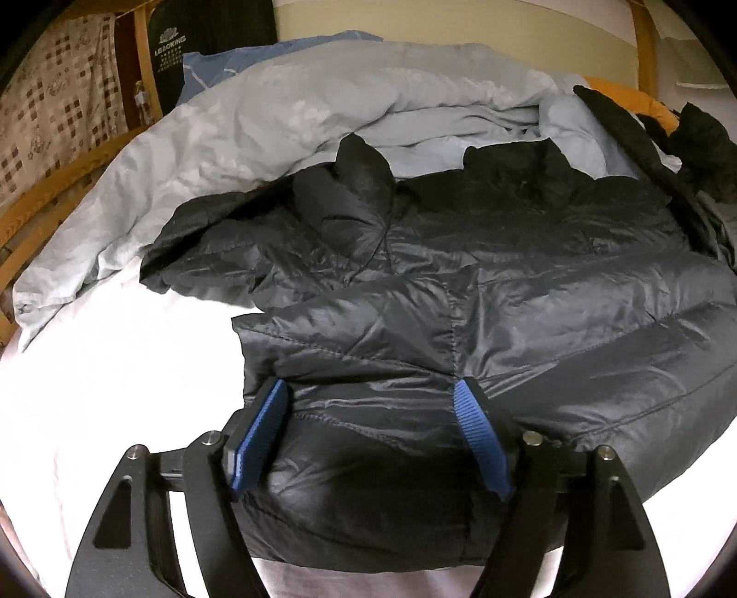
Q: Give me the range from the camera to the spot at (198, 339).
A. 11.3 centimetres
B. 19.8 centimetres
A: B. 19.8 centimetres
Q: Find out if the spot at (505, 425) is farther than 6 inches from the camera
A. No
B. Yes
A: A. No
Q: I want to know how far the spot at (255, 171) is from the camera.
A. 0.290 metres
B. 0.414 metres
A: B. 0.414 metres
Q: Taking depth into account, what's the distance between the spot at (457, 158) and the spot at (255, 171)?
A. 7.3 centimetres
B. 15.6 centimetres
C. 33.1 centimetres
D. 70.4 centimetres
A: C. 33.1 centimetres
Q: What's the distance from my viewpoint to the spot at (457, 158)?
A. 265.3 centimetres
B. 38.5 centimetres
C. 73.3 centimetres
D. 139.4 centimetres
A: B. 38.5 centimetres
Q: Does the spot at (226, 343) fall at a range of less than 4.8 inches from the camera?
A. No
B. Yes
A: A. No
